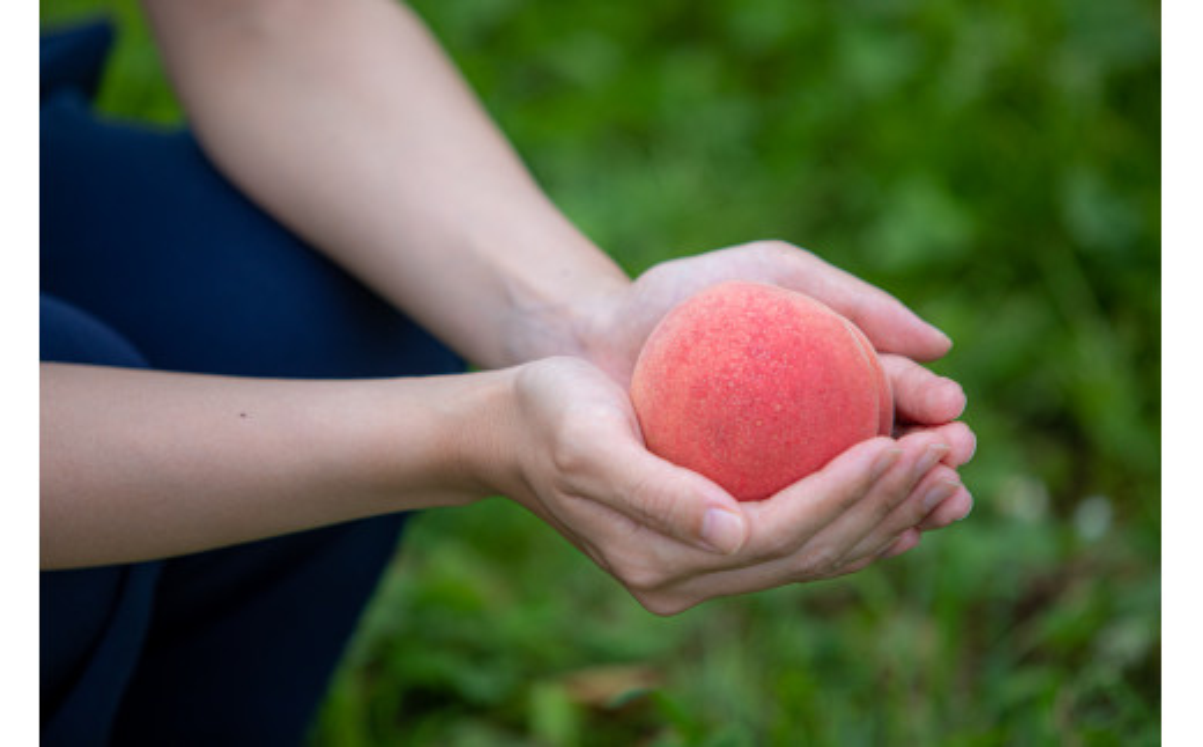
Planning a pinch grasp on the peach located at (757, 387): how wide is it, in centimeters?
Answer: That'd be about 8.0 centimeters.
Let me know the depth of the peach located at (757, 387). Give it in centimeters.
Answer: Somewhere near 54.6 centimeters.
